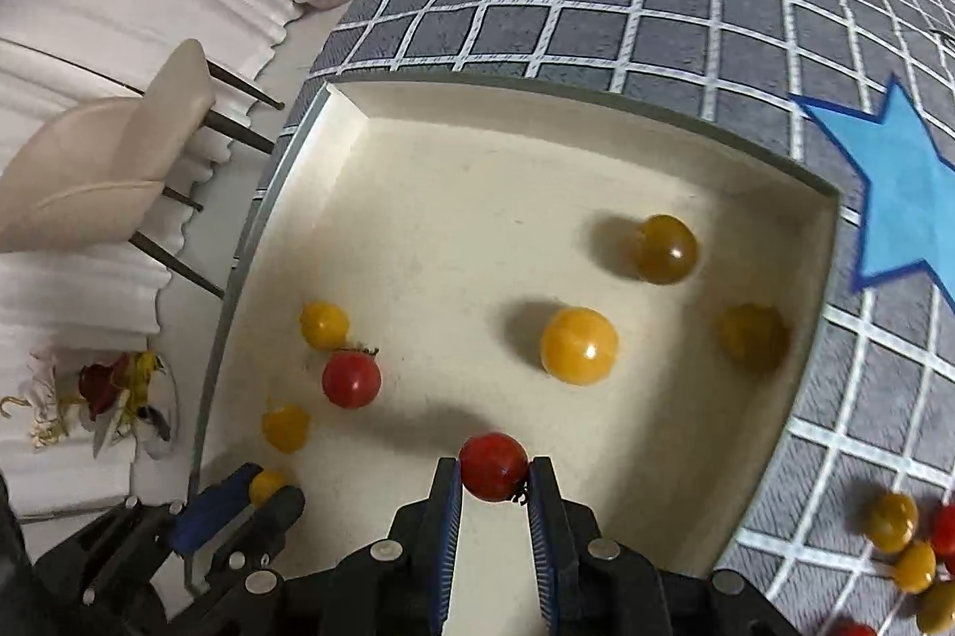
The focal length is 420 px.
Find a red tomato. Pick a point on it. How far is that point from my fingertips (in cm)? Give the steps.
Where the fingertips would meet: at (495, 482), depth ≈ 12.9 cm
Red tomato: at (494, 466), depth ≈ 11.5 cm
Forward = object depth − fingertip depth = 11.5 − 12.9 = -1.4 cm
Right of the fingertips ≈ 0.0 cm
Down from the fingertips ≈ -0.9 cm
Straight-line distance = √(forward² + right² + down²) = √((-1.4)² + 0.0² + (-0.9)²) = 1.7 cm
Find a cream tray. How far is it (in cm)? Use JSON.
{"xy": [435, 176], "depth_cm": 16.1}
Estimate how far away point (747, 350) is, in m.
0.108
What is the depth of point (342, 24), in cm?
19.1
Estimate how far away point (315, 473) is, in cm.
17.4
